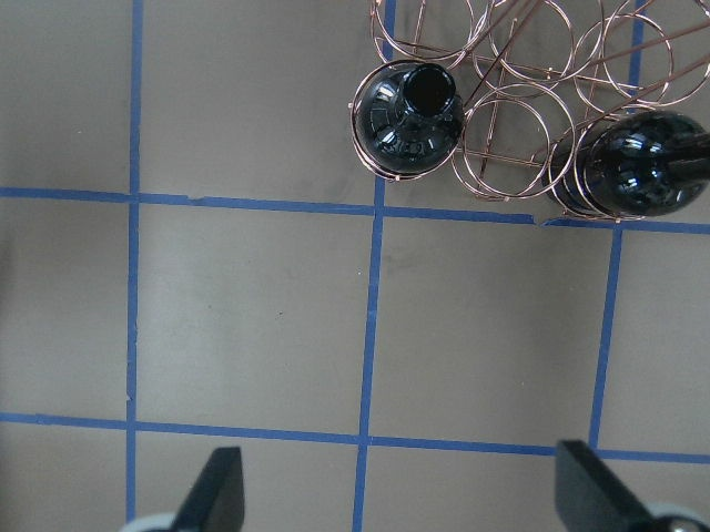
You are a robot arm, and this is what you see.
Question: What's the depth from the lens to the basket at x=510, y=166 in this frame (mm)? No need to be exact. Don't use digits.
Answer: Five hundred one millimetres

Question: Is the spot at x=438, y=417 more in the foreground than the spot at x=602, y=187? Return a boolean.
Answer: False

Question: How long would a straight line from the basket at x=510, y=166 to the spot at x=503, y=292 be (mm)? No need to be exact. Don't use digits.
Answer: One hundred twenty-four millimetres

